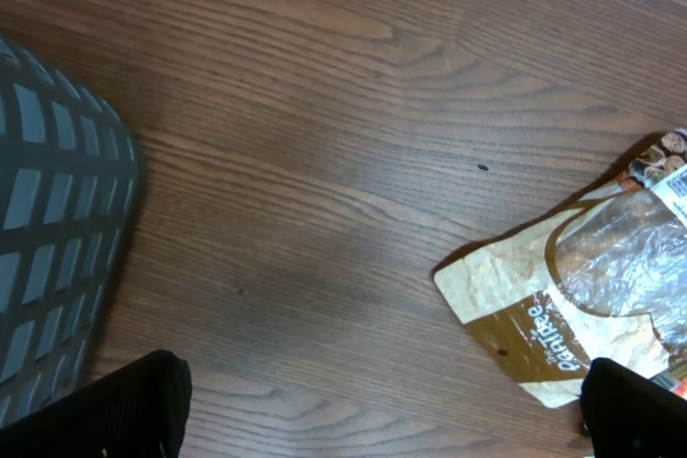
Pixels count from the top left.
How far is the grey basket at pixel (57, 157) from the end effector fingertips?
17.9 cm
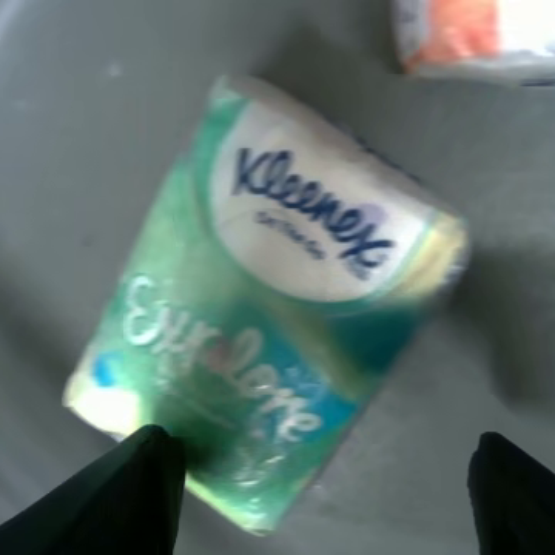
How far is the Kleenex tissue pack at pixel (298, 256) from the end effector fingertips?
3.9 cm
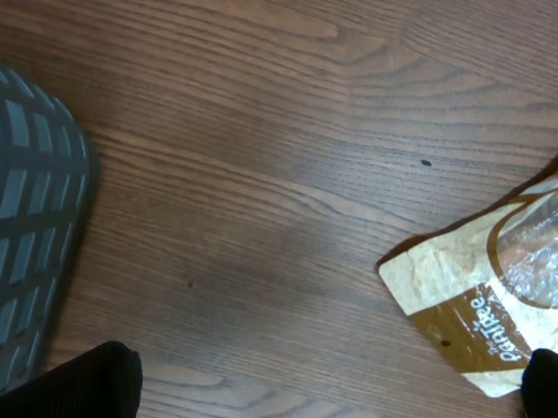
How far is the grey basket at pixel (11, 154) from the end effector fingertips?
17.8 cm
